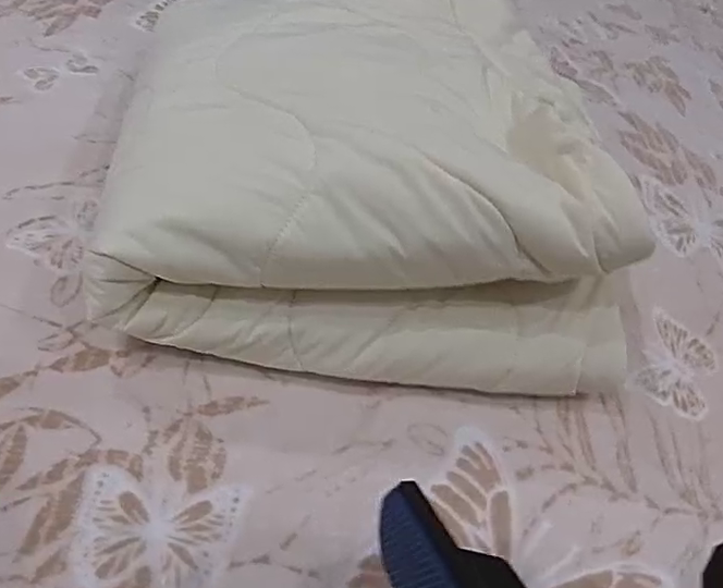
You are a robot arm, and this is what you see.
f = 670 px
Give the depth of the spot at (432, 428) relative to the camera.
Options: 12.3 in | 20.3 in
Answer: 12.3 in
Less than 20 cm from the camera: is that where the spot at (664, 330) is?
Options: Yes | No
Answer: No
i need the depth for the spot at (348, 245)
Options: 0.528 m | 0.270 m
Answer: 0.270 m
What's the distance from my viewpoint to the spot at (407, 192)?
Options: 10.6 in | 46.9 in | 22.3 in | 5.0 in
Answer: 10.6 in
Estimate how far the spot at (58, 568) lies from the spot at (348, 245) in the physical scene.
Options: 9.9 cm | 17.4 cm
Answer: 17.4 cm
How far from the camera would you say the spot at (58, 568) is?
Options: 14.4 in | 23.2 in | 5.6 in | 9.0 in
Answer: 9.0 in
